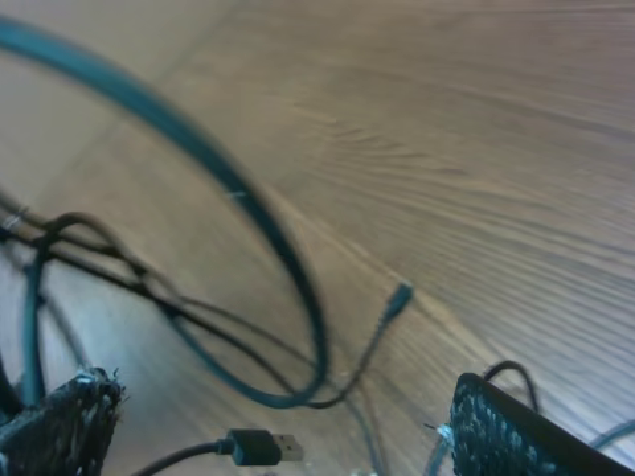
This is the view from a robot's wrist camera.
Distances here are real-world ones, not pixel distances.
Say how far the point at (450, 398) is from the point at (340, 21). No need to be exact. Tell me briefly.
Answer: Straight-line distance, the point at (450, 398) to the point at (340, 21): 57cm.
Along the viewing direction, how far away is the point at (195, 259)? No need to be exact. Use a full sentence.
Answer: Along the camera's viewing axis, the point at (195, 259) is 50cm out.
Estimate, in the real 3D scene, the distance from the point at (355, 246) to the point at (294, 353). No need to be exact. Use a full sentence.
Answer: Measured point to point, the point at (355, 246) and the point at (294, 353) are 12cm apart.
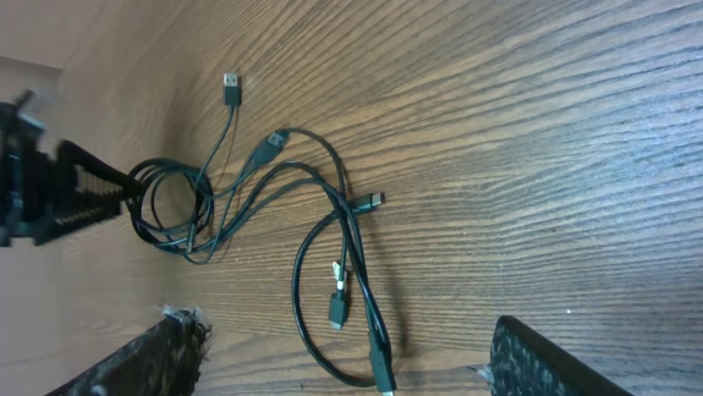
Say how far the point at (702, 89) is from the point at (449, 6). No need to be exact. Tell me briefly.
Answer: Straight-line distance, the point at (702, 89) to the point at (449, 6): 13cm.
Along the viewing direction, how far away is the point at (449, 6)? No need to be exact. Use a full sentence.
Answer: Along the camera's viewing axis, the point at (449, 6) is 23cm out.
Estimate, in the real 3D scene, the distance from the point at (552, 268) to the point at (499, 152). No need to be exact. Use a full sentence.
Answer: Measured point to point, the point at (552, 268) and the point at (499, 152) are 6cm apart.
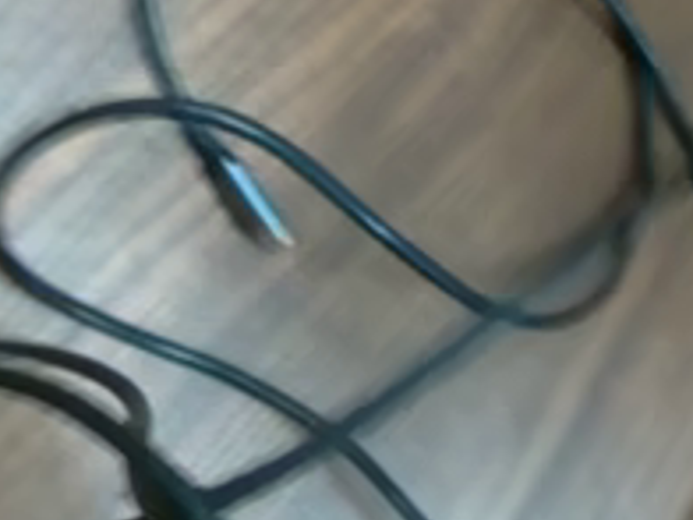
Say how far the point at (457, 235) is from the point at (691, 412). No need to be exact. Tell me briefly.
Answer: Straight-line distance, the point at (457, 235) to the point at (691, 412): 10cm.
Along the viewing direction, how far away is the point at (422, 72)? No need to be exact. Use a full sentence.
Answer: Along the camera's viewing axis, the point at (422, 72) is 35cm out.
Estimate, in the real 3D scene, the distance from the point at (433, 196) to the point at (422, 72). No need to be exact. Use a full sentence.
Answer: Measured point to point, the point at (433, 196) and the point at (422, 72) are 4cm apart.
